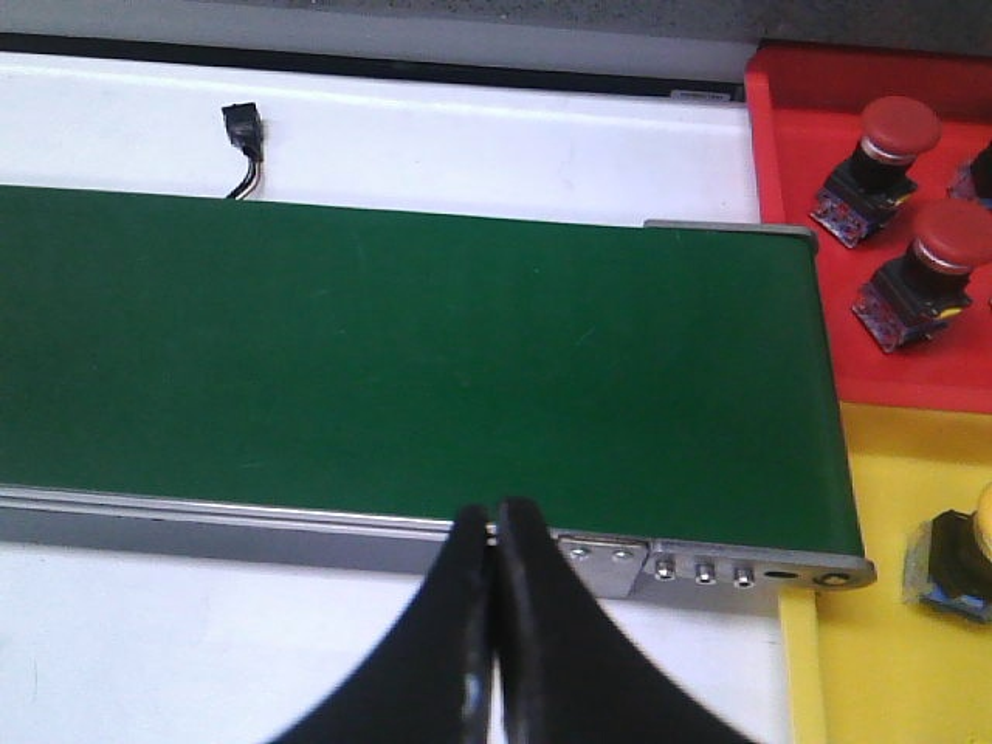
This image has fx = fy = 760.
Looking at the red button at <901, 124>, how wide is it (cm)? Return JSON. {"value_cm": 3.5}
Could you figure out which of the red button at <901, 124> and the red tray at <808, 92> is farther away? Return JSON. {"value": "red tray"}
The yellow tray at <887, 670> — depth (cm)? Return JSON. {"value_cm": 31.7}
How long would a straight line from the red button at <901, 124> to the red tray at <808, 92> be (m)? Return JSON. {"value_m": 0.119}
